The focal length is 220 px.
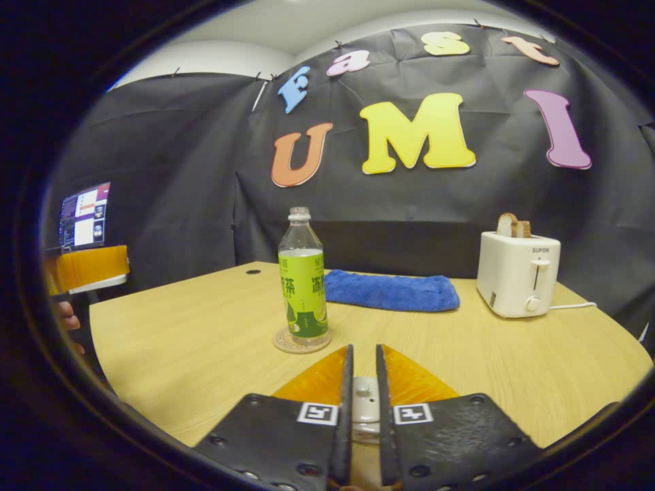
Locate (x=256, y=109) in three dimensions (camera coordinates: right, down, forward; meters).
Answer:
(-0.521, -1.003, 1.112)

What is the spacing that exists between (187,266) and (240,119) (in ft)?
3.455

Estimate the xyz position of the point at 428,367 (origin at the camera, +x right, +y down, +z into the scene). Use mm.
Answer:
(115, 169, 202)

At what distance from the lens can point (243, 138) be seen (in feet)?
3.770

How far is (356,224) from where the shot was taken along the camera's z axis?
694 mm

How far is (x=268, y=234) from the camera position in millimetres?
982

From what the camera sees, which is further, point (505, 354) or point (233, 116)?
point (233, 116)

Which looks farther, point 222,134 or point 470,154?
point 222,134

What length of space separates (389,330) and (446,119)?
668 mm

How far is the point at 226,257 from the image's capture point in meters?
1.127

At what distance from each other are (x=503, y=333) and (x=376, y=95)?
35.86 inches

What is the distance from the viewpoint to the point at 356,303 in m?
0.430

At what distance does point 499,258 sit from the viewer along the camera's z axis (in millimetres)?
302

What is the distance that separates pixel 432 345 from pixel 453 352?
1.40 inches

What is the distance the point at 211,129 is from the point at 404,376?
1482 millimetres

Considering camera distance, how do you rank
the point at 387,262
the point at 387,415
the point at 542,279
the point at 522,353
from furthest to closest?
the point at 387,262, the point at 542,279, the point at 522,353, the point at 387,415

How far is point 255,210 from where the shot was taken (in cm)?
103.0

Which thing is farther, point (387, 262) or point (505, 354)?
point (387, 262)

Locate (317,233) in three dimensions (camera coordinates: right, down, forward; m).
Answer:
(-0.037, -0.049, 0.794)

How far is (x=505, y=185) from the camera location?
0.402 m

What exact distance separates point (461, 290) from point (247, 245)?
999 millimetres

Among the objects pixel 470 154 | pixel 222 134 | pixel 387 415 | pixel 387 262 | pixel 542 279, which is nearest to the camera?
pixel 387 415

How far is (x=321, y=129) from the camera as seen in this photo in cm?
80.1
